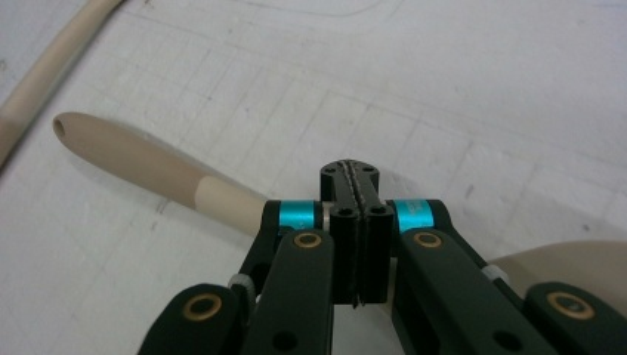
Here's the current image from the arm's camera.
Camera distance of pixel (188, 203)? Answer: Close to 13.2 cm.
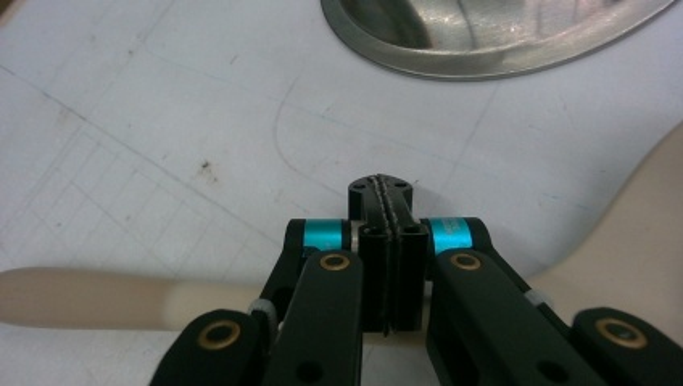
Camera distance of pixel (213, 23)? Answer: Close to 18.2 cm.
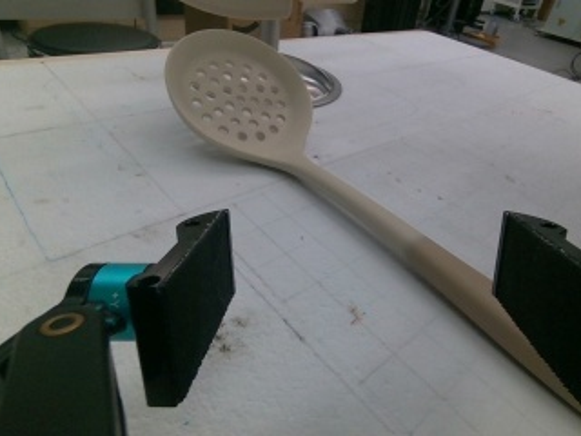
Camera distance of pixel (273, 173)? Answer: Close to 25.5 cm.
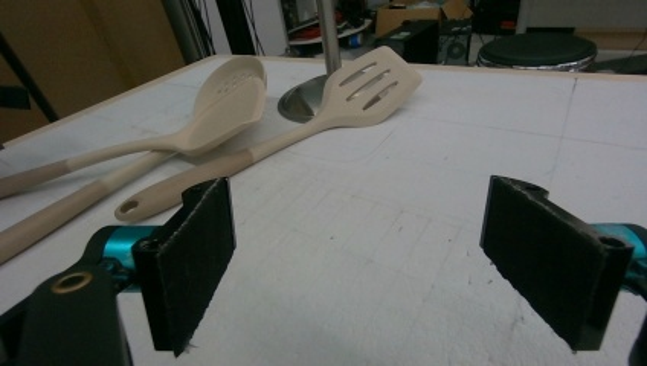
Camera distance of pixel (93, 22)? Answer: Close to 160.8 cm.
